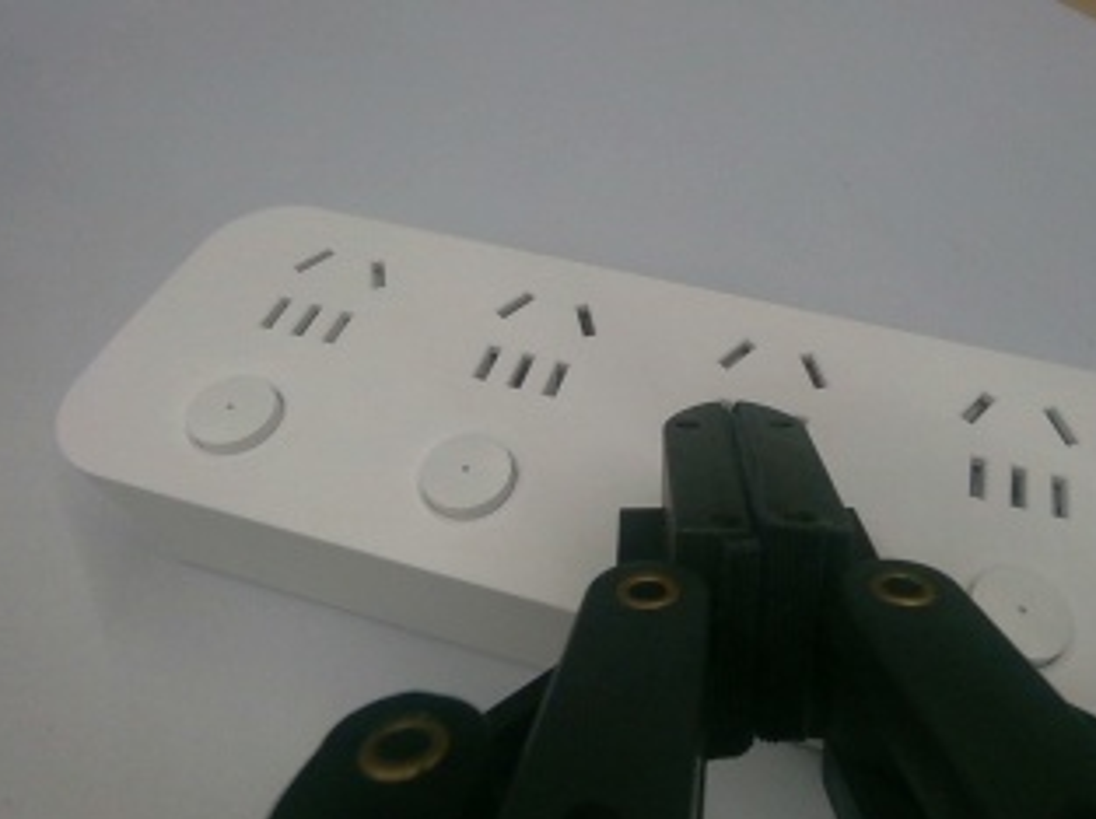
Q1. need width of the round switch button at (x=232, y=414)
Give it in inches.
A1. 0.6 inches

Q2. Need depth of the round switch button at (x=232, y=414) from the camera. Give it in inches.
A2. 4.9 inches

